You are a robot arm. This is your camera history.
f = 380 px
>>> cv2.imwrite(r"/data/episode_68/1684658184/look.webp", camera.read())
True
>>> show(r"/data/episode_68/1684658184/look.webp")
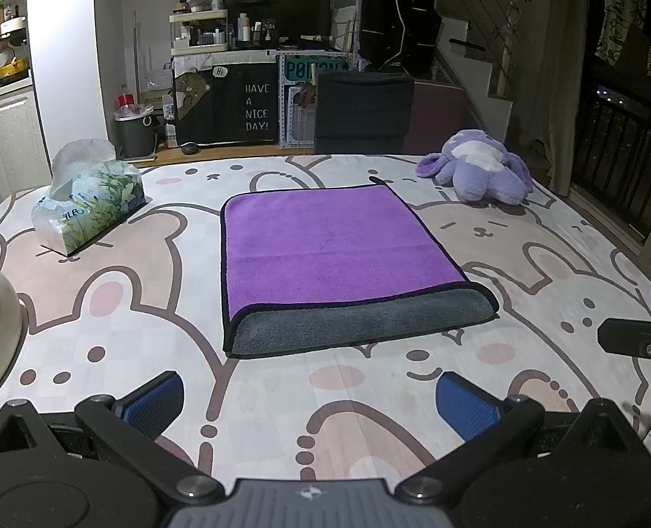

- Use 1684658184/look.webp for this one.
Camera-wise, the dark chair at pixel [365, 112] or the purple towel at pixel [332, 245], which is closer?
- the purple towel
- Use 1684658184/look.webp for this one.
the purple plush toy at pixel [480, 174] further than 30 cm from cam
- yes
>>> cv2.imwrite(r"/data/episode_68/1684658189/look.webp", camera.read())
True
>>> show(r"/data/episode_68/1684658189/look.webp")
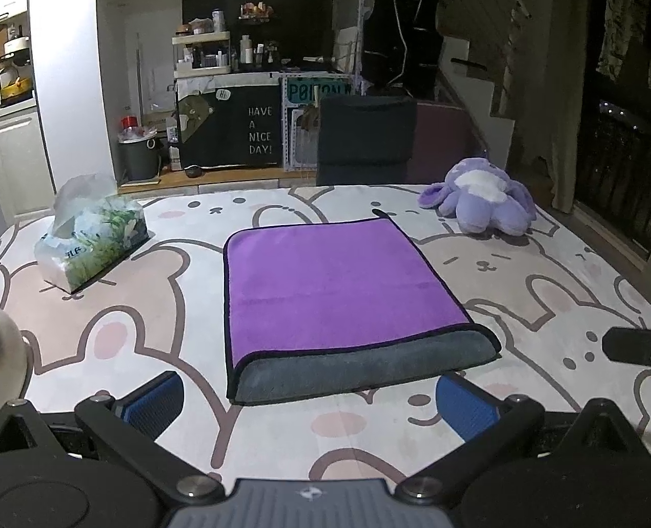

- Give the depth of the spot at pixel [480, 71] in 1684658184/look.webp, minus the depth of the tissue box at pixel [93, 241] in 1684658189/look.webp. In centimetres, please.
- 164.9 cm
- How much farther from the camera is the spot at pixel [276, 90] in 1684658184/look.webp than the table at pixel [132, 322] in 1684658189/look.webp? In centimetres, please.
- 163.5 cm
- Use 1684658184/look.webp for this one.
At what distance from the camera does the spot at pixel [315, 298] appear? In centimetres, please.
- about 41.7 cm
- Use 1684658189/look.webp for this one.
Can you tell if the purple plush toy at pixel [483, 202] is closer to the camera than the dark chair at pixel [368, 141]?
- yes
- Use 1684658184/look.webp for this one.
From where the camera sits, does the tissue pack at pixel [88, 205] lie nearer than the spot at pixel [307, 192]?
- yes
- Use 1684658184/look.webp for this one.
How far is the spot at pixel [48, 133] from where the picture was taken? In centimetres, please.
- about 174.9 cm
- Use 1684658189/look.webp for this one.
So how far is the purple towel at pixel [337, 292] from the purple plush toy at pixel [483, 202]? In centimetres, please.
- about 33.4 cm
